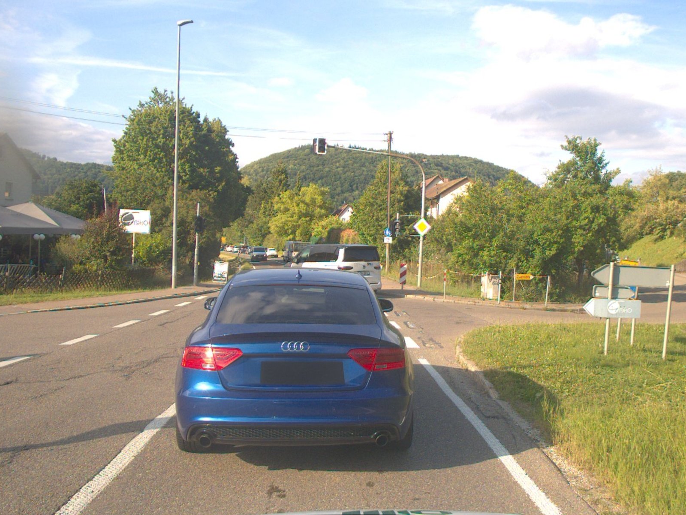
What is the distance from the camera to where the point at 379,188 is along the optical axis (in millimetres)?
54504

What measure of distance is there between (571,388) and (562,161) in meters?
22.7

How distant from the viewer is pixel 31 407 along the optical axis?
714 cm

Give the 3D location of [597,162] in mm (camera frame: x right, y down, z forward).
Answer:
(10627, -3761, 28678)

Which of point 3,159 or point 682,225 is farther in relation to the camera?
point 682,225

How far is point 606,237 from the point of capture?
1103 inches

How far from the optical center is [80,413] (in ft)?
22.5

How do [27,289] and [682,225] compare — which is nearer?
[27,289]

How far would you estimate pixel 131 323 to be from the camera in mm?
16216

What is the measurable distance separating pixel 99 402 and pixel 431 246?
127 feet

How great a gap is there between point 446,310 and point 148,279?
17.1 meters

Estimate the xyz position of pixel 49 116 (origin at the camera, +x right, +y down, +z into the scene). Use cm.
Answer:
(-1813, -829, 4315)

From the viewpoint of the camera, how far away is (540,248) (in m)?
26.8

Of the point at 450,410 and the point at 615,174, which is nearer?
the point at 450,410

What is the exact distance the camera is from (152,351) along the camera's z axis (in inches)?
446

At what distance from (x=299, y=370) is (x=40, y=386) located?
16.8 feet

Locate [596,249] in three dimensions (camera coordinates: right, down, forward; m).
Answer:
(10.68, -0.32, 28.96)

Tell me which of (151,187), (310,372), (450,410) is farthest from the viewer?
(151,187)

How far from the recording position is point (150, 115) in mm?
71667

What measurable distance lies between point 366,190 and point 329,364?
173 ft

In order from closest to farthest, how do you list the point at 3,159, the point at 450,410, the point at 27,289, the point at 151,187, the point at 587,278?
the point at 450,410 < the point at 27,289 < the point at 587,278 < the point at 3,159 < the point at 151,187

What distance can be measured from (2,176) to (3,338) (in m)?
43.5

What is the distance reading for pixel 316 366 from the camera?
4.61m
